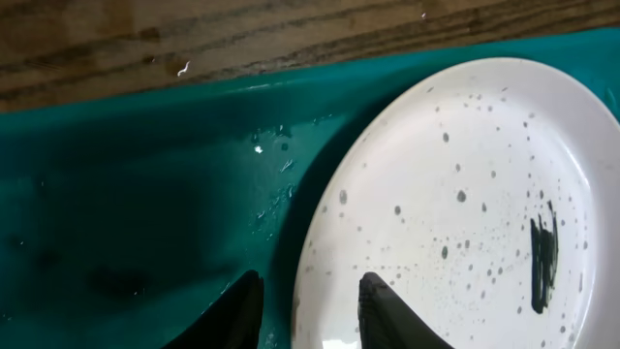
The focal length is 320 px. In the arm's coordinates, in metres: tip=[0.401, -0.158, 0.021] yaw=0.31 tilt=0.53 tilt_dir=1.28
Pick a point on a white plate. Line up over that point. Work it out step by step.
White plate: pixel (498, 131)
Where the gripper would land: (288, 262)
Error right in the picture ≈ 0.095 m
Error up in the picture ≈ 0.053 m
Picture right, in the arm's axes = (cos(yaw), sin(yaw)) = (cos(0.31), sin(0.31)) = (0.952, 0.305)
Picture up, in the arm's axes = (-sin(yaw), cos(yaw)) = (-0.305, 0.952)
Move = error right · picture right + error up · picture up = 0.095 · (0.952, 0.305) + 0.053 · (-0.305, 0.952) = (0.074, 0.079) m
New position = tip + move = (0.401, -0.158) + (0.074, 0.079) = (0.475, -0.079) m
Distance to move = √(0.074² + 0.079²) = 0.108 m
Lined up to begin with (within 0.02 m)? 0.108 ≥ 0.02, so no
